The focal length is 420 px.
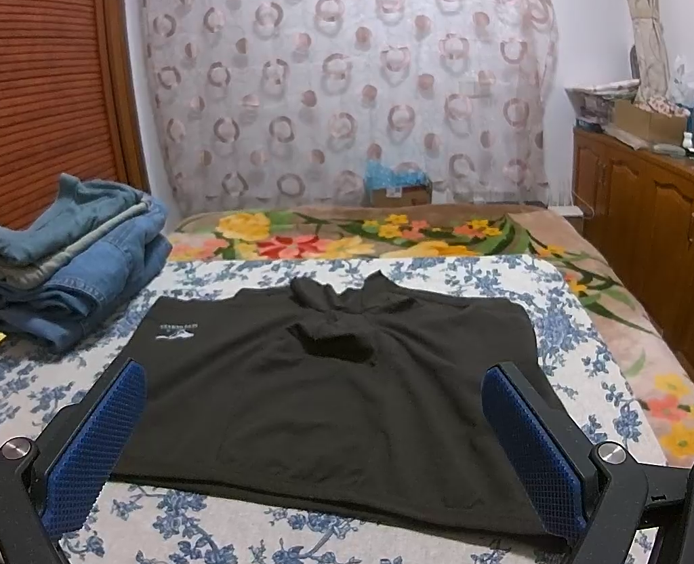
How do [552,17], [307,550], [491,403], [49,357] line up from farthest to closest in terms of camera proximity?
[552,17], [49,357], [307,550], [491,403]

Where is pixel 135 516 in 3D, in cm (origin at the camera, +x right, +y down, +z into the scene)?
(-13.5, 16.0, 22.0)

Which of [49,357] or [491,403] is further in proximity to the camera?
[49,357]

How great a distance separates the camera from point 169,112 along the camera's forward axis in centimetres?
213.3

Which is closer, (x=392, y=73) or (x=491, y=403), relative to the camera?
(x=491, y=403)

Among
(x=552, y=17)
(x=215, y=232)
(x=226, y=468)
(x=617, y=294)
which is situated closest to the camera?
(x=226, y=468)

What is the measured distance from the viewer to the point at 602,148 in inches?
66.41

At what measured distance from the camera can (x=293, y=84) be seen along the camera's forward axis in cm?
203.0

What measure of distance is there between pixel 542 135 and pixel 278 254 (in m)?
1.594

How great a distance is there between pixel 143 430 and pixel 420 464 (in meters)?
0.208

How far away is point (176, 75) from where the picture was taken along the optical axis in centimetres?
203.0

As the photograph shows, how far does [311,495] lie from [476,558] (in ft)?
0.356

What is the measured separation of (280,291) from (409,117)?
6.027 ft

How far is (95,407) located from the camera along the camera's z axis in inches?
3.27

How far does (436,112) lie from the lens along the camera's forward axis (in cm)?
202.9

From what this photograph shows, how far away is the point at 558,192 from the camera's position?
213.1 cm

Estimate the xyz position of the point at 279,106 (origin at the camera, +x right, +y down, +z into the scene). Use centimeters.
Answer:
(-35.4, -94.1, 208.8)

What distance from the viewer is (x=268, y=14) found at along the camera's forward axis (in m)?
1.860

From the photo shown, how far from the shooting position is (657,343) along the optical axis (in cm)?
71.7

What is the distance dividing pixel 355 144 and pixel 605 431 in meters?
2.080

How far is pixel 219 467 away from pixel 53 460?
216mm

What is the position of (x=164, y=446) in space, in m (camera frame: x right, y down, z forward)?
(-0.132, 0.125, 0.273)
